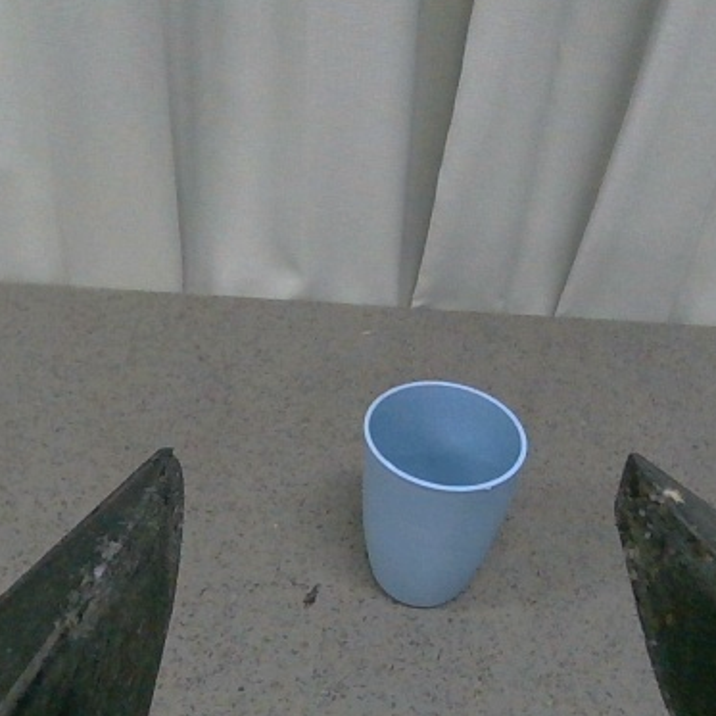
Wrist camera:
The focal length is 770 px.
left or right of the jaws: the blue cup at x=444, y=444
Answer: The blue cup at x=444, y=444? right.
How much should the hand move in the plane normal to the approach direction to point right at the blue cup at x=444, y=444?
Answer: It's 6.0 cm right and 19.4 cm down in the gripper's frame.
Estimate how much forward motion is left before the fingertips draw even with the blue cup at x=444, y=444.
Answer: About 25.9 cm along the axis.
